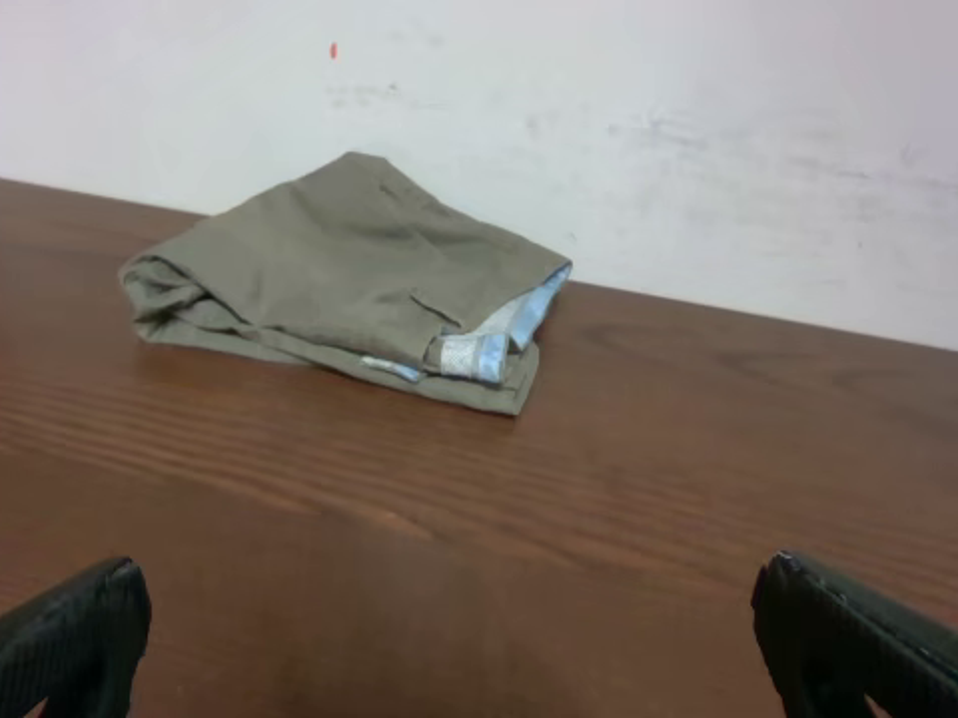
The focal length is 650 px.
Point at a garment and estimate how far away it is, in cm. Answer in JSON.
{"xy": [340, 276], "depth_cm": 48.4}
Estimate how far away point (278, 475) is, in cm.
34.4
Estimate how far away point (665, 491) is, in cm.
37.4
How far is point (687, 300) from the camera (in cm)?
60.8
